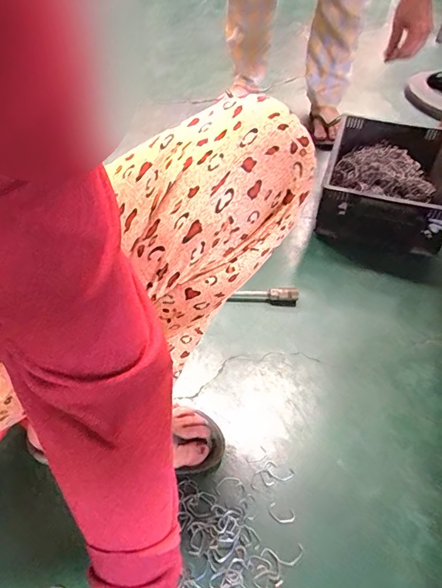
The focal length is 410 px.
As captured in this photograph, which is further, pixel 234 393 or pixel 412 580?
pixel 234 393

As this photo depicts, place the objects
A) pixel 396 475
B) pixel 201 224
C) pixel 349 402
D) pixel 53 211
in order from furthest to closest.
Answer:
pixel 349 402
pixel 396 475
pixel 201 224
pixel 53 211

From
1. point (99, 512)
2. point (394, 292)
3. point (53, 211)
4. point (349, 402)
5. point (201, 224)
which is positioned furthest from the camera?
point (394, 292)

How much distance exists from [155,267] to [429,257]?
66.7 centimetres

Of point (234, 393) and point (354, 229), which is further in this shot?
point (354, 229)

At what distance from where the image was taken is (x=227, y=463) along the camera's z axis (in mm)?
521

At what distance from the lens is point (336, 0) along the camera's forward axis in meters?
0.965

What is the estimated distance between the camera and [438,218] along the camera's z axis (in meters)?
0.759

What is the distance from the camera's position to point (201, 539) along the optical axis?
458 mm

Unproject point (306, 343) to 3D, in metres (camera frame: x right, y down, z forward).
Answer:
(0.139, 0.081, 0.666)

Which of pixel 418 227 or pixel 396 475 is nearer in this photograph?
pixel 396 475

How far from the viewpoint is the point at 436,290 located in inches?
30.73

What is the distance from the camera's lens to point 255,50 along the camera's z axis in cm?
113.0

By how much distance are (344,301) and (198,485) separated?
42.1cm

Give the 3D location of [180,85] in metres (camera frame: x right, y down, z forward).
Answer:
(-0.136, -0.691, 1.369)

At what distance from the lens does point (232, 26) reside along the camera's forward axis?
3.643 ft

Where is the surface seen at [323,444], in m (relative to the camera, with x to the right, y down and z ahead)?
(0.138, 0.203, 0.550)

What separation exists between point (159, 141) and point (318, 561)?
469 mm

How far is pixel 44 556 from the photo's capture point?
44.1cm

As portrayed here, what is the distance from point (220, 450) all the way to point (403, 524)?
23.8 centimetres

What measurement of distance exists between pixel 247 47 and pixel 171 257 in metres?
1.039

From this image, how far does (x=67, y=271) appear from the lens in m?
0.191

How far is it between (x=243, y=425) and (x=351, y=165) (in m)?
0.642
